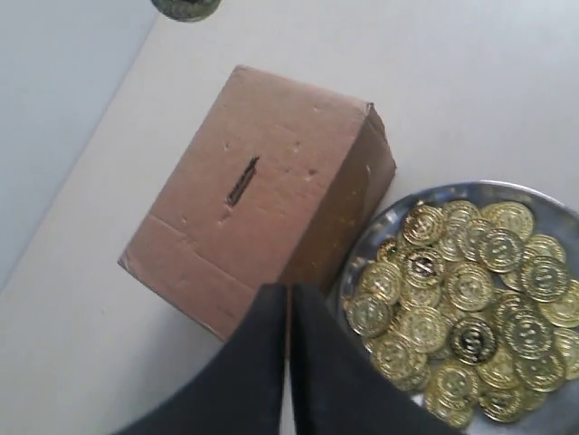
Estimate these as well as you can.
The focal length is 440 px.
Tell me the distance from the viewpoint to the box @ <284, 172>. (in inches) 12.8
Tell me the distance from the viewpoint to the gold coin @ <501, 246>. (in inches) 13.4
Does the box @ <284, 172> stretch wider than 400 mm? No
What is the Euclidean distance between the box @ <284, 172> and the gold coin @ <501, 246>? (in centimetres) 17.4
